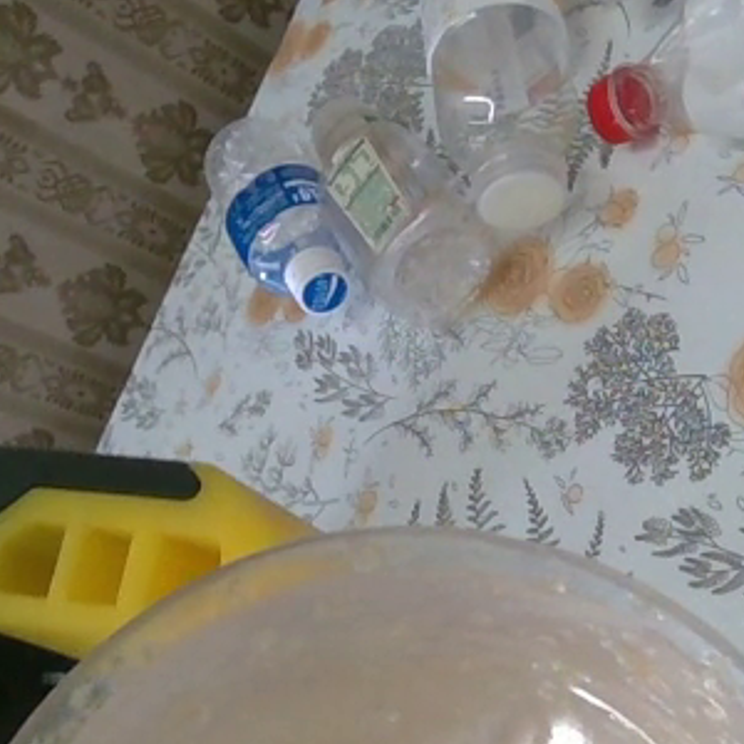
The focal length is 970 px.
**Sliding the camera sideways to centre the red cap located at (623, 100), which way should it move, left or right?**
right

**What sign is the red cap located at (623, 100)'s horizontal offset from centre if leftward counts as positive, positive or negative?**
negative

